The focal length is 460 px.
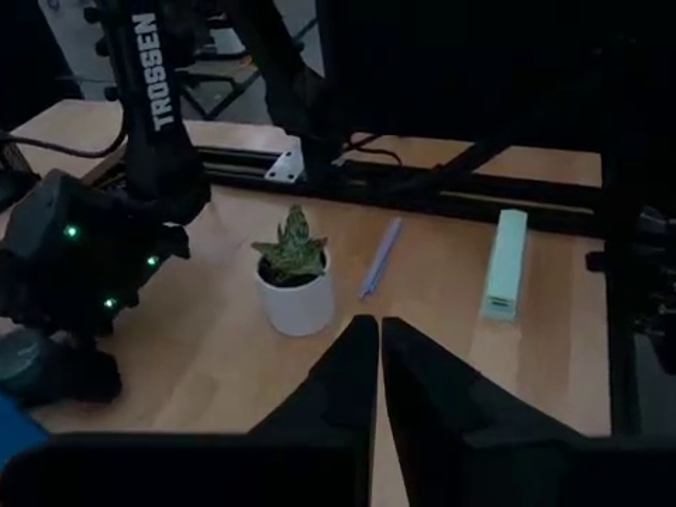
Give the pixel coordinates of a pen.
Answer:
(380, 254)

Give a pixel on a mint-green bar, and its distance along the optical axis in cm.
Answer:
[500,264], 46.6 cm

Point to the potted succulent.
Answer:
[296, 276]

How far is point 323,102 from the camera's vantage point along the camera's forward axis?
54.4cm

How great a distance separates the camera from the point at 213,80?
2.784m

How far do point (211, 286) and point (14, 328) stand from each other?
9.32 inches

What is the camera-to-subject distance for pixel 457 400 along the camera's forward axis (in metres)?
0.066

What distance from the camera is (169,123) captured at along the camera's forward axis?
1.306ft

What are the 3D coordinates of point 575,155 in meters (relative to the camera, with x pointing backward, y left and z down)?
(-0.648, -0.337, -0.139)

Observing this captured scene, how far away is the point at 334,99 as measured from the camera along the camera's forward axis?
0.560 meters

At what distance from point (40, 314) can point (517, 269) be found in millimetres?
440

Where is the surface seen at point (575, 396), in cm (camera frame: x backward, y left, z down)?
(-38.9, -20.4, 12.3)

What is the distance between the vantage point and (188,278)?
1.842ft

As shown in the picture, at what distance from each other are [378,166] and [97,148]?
35.9 centimetres

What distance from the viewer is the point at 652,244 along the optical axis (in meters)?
0.507

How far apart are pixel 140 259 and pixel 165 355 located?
0.381 feet

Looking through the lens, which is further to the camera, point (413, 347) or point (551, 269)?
point (551, 269)

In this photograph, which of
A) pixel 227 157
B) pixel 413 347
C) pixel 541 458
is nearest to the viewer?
pixel 541 458

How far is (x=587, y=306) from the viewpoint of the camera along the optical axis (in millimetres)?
459

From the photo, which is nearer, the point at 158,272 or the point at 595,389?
the point at 595,389
